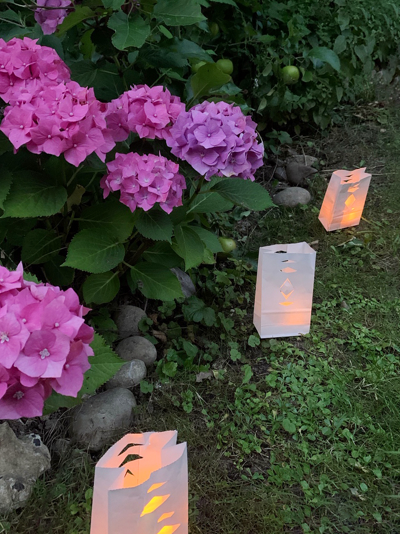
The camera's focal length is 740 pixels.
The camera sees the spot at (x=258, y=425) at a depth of 1.65 m.
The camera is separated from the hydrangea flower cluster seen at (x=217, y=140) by 1.41 m.
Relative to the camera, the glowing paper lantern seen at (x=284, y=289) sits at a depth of 1.82 m.
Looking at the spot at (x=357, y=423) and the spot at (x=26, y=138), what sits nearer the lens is the spot at (x=26, y=138).
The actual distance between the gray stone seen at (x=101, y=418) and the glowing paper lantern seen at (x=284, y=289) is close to 0.55 m.
